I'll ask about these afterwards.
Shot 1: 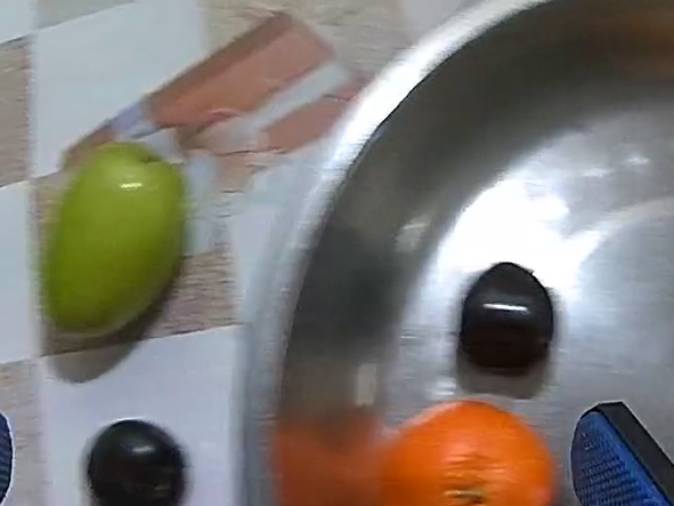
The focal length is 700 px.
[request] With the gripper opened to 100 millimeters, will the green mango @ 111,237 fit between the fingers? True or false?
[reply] True.
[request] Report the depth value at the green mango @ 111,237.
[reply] 179 millimeters.
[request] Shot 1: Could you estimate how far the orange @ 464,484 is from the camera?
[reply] 139 millimeters.
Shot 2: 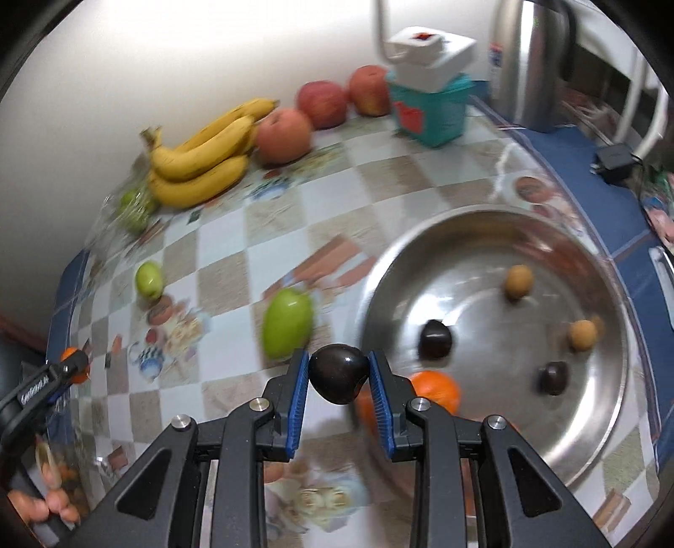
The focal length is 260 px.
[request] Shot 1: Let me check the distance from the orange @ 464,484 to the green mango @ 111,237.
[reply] 107 millimeters.
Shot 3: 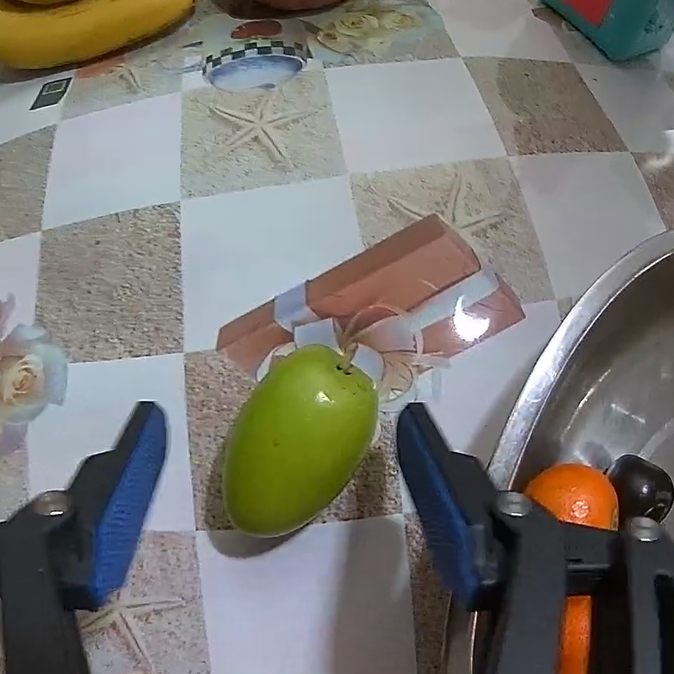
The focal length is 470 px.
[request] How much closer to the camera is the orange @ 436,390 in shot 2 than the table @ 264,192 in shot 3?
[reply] 44 millimeters.
